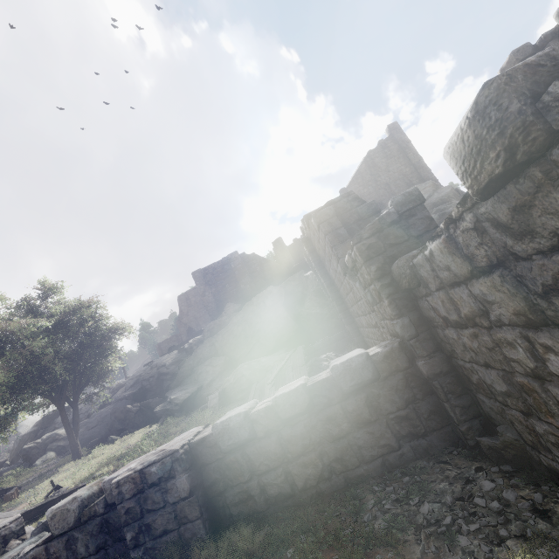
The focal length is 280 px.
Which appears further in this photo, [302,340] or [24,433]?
[24,433]

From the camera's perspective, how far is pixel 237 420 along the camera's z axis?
184 inches

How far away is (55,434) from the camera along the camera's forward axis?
3030cm

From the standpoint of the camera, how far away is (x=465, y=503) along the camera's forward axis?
3125 mm

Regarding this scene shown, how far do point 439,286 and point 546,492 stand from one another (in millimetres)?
2309

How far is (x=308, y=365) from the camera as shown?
43.0ft

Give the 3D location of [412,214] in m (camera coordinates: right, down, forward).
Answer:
(2.15, -1.05, 4.51)

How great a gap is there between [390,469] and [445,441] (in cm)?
93

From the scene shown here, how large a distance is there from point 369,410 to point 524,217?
371cm

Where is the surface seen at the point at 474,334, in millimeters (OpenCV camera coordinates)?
(2050, 573, 2936)

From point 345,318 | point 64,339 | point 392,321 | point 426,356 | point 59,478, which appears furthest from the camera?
point 64,339

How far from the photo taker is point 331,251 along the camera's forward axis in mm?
9633

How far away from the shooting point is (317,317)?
2223 centimetres

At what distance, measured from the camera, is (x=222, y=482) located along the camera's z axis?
4.59 meters

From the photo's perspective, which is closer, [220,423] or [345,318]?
[220,423]

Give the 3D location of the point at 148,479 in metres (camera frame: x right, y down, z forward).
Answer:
(-2.09, 3.19, 4.44)

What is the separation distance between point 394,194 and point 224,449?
34525 mm

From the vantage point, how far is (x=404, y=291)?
420cm

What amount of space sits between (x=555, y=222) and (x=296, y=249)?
3654cm

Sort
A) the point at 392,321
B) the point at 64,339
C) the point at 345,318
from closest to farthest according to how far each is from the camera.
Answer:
the point at 392,321 < the point at 345,318 < the point at 64,339

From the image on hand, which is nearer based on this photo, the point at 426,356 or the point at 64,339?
the point at 426,356

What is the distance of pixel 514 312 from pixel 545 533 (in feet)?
6.61

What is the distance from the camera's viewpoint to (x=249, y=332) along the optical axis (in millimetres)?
25484
